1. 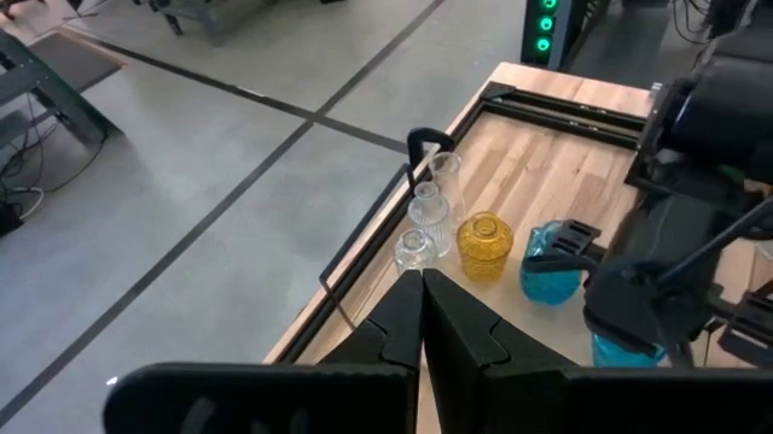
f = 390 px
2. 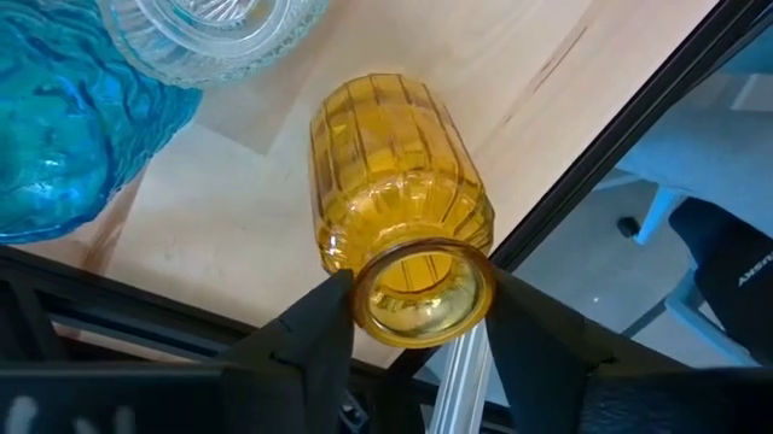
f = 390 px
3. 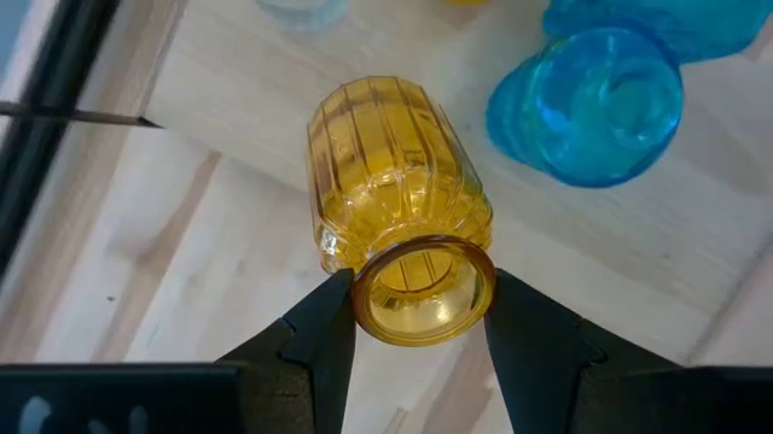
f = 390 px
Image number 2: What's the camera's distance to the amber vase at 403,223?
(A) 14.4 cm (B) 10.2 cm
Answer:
B
